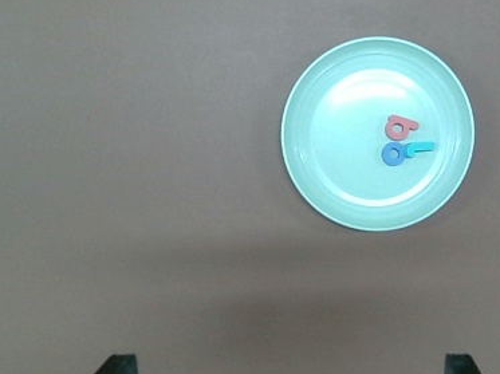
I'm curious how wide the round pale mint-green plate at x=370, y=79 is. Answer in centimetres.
19.8 centimetres

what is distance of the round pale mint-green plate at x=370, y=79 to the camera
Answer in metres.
0.545 metres

